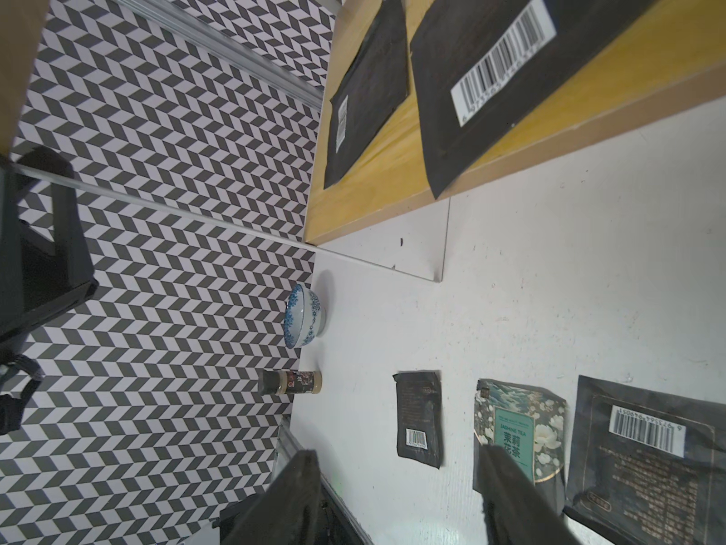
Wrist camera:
[INFO] 3D distance between the point at (303, 461) and the point at (135, 120): 28 inches
[INFO] farther of the point at (303, 461) and the point at (129, 360): The point at (129, 360)
[INFO] distance camera to the point at (49, 37): 21 inches
[INFO] viewer distance to the point at (381, 152): 6 inches
[INFO] the point at (381, 152) to the point at (518, 285) straight line: 7 inches
[INFO] range to the point at (135, 120): 23 inches
[INFO] the point at (518, 285) depth: 10 inches
[INFO] true distance the point at (49, 37) to the point at (129, 360): 20 inches
